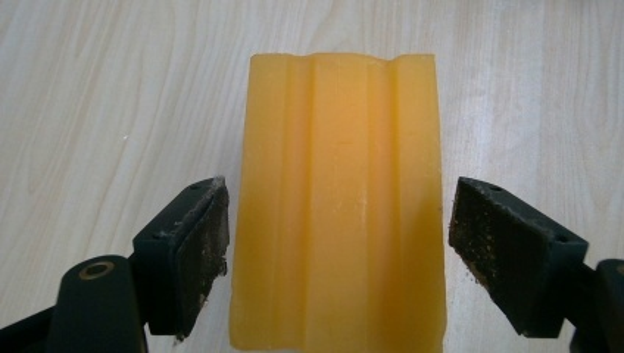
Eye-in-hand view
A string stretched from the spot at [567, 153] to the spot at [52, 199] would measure 32.7 centimeters.
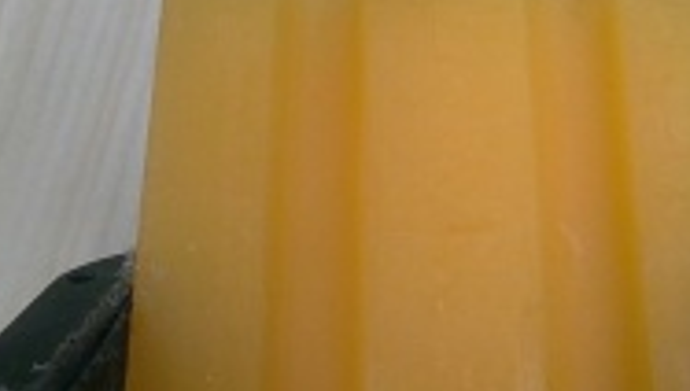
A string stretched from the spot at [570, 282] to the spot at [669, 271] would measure 1.0 centimeters.
